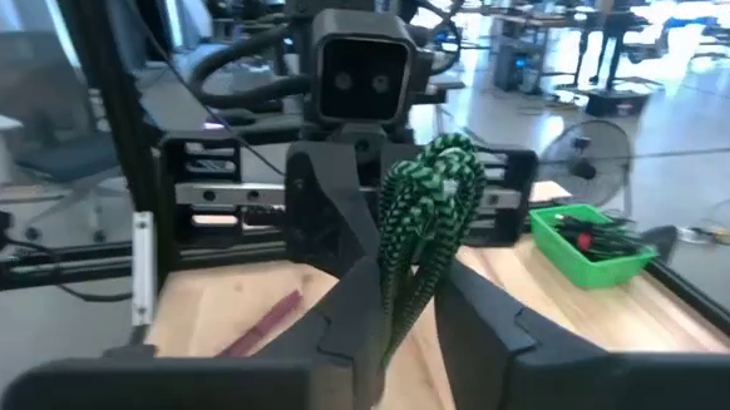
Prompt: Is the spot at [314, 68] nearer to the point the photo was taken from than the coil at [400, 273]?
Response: no

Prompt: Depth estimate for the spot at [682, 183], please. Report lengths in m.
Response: Roughly 2.740 meters from the viewpoint.

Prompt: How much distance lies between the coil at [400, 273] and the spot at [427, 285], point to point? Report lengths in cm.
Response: That's roughly 0.7 centimeters.

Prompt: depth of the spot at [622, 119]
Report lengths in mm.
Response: It's 3912 millimeters away.

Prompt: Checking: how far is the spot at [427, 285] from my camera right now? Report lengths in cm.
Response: 9.8 centimeters or so.

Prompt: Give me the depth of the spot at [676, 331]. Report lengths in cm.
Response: 51.3 centimeters.

